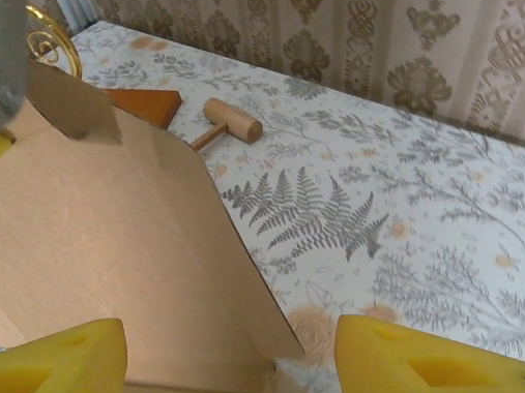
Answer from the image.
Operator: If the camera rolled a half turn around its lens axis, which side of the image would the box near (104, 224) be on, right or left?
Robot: right
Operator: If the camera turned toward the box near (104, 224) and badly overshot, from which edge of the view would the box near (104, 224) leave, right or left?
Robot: right
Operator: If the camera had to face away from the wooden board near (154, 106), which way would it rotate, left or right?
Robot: right
